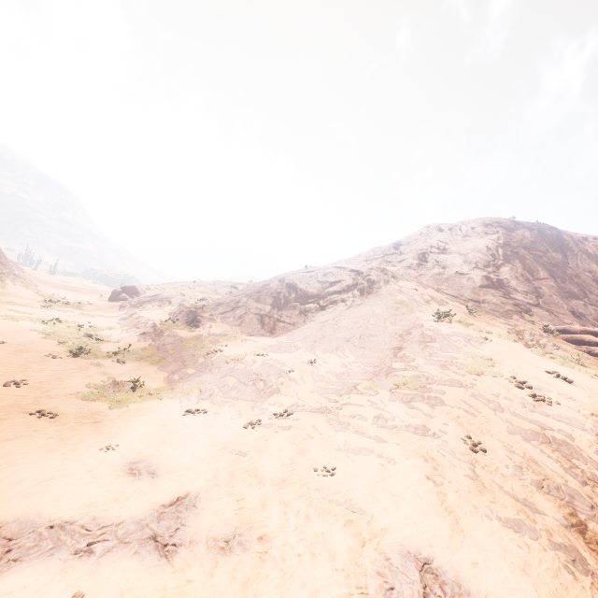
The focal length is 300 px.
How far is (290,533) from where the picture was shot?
187 inches

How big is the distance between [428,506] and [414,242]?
114 feet

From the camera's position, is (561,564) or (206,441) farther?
(206,441)

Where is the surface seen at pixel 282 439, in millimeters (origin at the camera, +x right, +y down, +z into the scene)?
(-428, 3682, 7828)

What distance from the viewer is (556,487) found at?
6.00 m

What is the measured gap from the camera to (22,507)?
16.9 ft

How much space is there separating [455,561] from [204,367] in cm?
1269

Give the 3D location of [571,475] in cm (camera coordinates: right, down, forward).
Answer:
(580, 375, 637)

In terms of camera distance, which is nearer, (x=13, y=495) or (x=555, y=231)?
(x=13, y=495)

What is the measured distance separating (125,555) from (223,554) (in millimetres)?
1405

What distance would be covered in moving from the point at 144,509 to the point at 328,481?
3394mm

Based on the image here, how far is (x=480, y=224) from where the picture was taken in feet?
119

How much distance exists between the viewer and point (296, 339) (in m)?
18.3

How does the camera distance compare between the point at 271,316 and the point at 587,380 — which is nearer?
the point at 587,380

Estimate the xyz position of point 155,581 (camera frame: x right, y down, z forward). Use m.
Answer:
(-1.90, 3.75, 3.97)

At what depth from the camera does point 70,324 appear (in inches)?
874

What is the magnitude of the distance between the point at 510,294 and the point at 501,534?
25208 mm

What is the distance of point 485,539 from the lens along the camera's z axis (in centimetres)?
479

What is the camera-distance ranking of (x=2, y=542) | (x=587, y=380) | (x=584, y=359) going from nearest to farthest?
(x=2, y=542)
(x=587, y=380)
(x=584, y=359)

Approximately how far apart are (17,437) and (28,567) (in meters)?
4.82

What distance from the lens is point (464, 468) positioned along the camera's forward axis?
249 inches

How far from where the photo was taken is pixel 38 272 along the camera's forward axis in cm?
6675

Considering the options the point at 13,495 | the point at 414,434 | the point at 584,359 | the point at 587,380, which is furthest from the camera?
the point at 584,359
